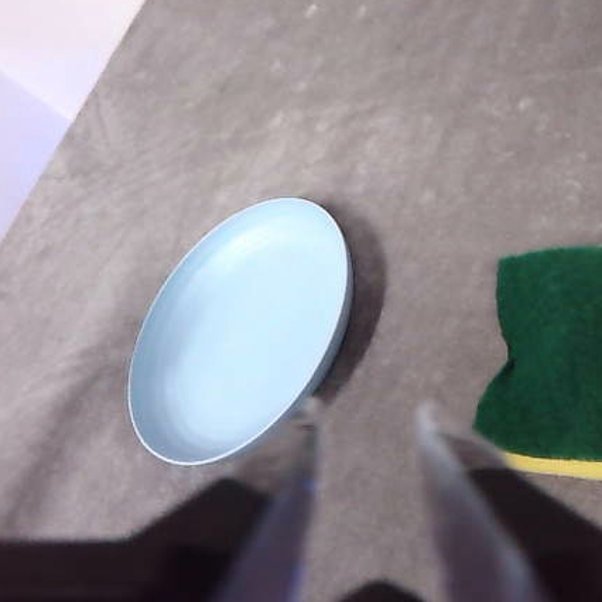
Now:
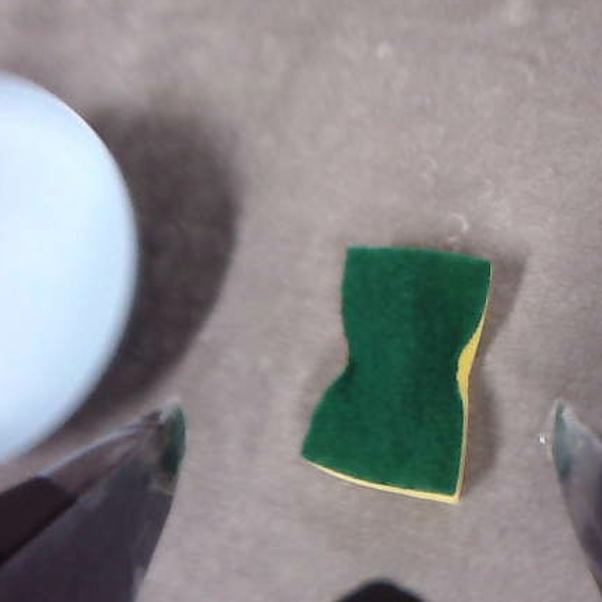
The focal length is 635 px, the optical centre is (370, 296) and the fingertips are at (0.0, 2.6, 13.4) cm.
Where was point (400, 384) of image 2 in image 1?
[556, 366]
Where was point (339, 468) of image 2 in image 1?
[503, 445]
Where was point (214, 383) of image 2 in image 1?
[395, 400]
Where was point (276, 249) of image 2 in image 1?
[441, 282]
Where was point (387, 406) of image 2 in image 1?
[545, 387]
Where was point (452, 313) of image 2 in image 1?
[601, 298]
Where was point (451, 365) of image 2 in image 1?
out of view
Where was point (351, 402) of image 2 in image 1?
[511, 388]
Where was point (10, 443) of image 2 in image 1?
[249, 440]
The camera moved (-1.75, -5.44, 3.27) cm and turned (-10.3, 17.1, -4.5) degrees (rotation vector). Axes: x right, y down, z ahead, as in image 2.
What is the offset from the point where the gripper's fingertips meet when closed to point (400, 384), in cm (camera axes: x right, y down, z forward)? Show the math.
Match in image 1: (556, 366)
Lens distortion: small
Corrected for the turn = (556, 366) rotated by (10.3, -17.1, 4.5) degrees = (359, 257)
Parallax in y = 257 - 384 = -127 px
Pixels from centre = 257 - 296 = -39 px
Depth = (focal length * move down - pixels from centre * move ahead) / parallax = (635 * (-5.44) - (-39) * 3.27) / (-127) = (-3454.4 - (-127.53)) / (-127) = -3326.87 / (-127) = 26.2 cm
Right of the camera = (x - centre x) * depth / focal length = (400 - 370) * 26.2 / 635 = 1.2 cm
Down from the camera = (y - centre y) * depth / focal length = (384 - 296) * 26.2 / 635 = 3.6 cm
From the fingertips = (right, down, depth) - fingertips = (1.2, 3.6, 26.2) - (0.0, 2.6, 13.4) = (1.2, 1.0, 12.8) cm
Between the fingers? no
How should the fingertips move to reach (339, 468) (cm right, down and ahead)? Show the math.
Match in image 1: (503, 445)
Lens distortion: small
Corrected for the turn = (503, 445) rotated by (10.3, -17.1, 4.5) degrees = (303, 328)
Parallax in y = 328 - 468 = -140 px
Pixels from centre = 328 - 296 = 32 px
Depth = (focal length * move down - pixels from centre * move ahead) / parallax = (635 * (-5.44) - 32 * 3.27) / (-140) = (-3454.4 - 104.64) / (-140) = -3559.04 / (-140) = 25.4 cm
Right of the camera = (x - centre x) * depth / focal length = (339 - 370) * 25.4 / 635 = -1.2 cm
Down from the camera = (y - centre y) * depth / focal length = (468 - 296) * 25.4 / 635 = 6.9 cm
From the fingertips = (right, down, depth) - fingertips = (-1.2, 6.9, 25.4) - (0.0, 2.6, 13.4) = (-1.2, 4.3, 12.0) cm
Between the fingers? no
